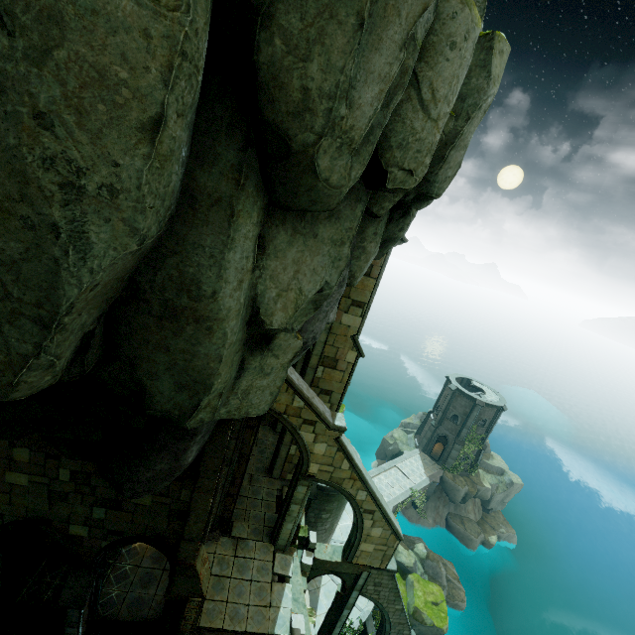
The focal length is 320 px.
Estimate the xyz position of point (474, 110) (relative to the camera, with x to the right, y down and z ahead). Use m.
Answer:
(3.45, -4.54, 6.97)

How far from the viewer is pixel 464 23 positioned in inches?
173

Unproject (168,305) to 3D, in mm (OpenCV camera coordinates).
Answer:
(-2118, -176, 4504)

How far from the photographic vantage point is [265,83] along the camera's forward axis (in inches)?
130

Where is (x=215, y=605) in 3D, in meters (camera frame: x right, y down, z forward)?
(-4.03, 11.43, 12.59)

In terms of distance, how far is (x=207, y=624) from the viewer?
12.0 meters

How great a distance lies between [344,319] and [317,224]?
11.1 meters

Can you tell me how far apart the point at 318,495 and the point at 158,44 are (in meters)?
22.6

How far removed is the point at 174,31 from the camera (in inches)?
99.3

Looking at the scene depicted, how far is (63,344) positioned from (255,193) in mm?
2947

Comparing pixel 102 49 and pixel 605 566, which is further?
pixel 605 566

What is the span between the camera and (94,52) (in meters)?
2.38

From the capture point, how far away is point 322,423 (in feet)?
43.6

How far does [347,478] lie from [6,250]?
14697mm

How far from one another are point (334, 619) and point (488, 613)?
2614cm

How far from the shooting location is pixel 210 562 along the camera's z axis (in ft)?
46.0

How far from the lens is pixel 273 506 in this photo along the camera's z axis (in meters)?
17.5

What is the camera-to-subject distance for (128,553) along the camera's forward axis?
1339cm

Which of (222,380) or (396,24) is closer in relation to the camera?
(396,24)

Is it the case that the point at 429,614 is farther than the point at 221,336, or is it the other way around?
the point at 429,614

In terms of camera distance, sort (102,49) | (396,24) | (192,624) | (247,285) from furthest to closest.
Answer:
1. (192,624)
2. (247,285)
3. (396,24)
4. (102,49)

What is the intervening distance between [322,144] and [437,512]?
43.9 meters

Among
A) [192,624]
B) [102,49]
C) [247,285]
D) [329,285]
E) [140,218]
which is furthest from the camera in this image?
[192,624]
